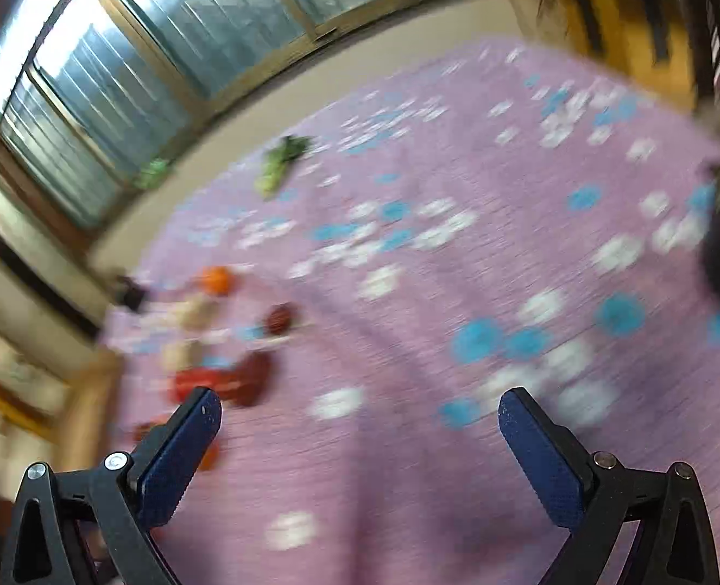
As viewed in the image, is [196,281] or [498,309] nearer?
[498,309]

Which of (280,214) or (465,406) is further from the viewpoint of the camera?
(280,214)

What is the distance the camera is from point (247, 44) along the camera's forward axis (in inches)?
43.90

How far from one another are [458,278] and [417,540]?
5.84 inches

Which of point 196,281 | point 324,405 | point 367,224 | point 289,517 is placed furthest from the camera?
point 196,281

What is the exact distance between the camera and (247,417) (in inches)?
8.61

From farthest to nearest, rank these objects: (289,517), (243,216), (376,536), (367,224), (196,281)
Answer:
(243,216) → (196,281) → (367,224) → (289,517) → (376,536)

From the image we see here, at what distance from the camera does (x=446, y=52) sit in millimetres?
531

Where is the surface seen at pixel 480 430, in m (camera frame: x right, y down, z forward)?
(0.055, 0.063, 0.136)

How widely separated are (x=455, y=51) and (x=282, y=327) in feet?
2.020

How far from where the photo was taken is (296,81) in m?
1.098

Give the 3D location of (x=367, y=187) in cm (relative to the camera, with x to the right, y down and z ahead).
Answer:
(0.7, -10.6, 32.7)

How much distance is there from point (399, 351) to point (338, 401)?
0.153 feet

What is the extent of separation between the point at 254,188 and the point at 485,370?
1.617ft

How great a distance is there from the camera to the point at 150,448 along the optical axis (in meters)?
0.068

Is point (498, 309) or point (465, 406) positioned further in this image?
point (498, 309)

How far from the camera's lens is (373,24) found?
37.05 inches

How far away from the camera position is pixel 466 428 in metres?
0.140

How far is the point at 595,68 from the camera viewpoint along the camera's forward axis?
26.1 centimetres

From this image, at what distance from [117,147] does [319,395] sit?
6.488 ft

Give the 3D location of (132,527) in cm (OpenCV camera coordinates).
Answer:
(-4.3, 4.5, 4.1)

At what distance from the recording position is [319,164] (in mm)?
439

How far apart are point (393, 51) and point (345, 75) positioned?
8.22 inches
